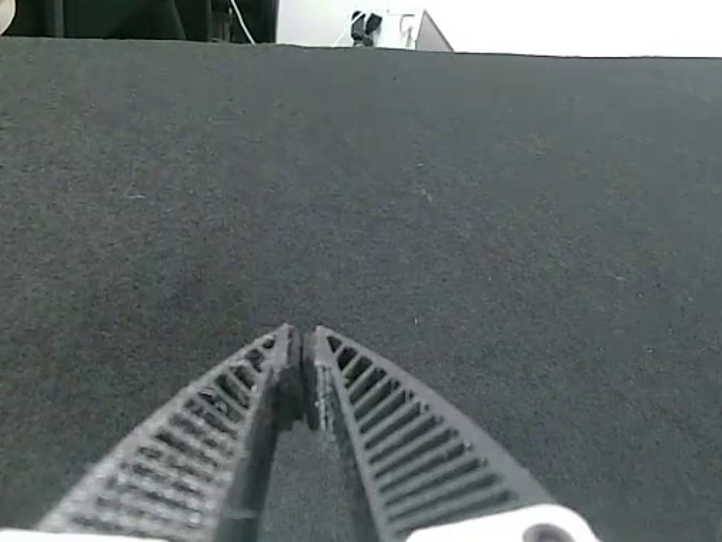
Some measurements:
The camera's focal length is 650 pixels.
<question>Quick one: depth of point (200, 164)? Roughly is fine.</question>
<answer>Close to 0.30 m.</answer>
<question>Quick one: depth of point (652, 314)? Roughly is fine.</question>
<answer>Close to 0.28 m.</answer>
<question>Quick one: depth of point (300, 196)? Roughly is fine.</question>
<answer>Close to 0.30 m.</answer>
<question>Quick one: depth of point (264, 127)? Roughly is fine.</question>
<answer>Close to 0.33 m.</answer>
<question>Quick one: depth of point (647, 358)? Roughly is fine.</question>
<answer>Close to 0.26 m.</answer>
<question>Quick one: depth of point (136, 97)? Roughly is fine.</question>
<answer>Close to 0.33 m.</answer>
